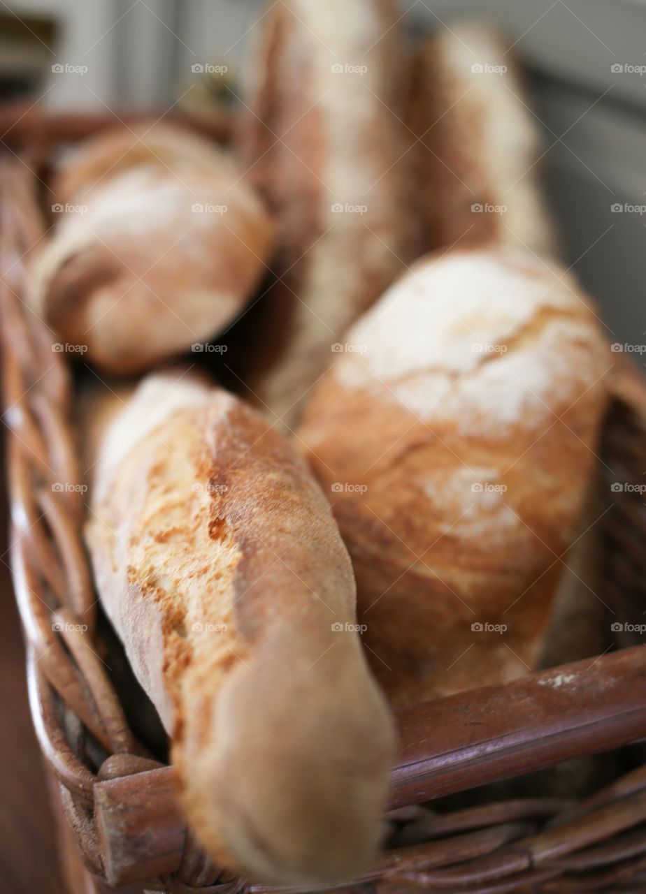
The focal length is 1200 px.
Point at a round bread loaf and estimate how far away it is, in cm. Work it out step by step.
Pixel: (462, 462)
Endpoints: (433, 695), (486, 251)
Size in pixels = √((486 − 433)² + (695 − 251)²) = 447 px
True size ≈ 21.0 cm
Depth = focal length × true size ÷ size in pixels = 1200 × 21.0 ÷ 447 = 56.4 cm
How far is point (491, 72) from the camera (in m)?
0.780
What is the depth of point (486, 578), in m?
0.550
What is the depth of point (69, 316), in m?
0.647
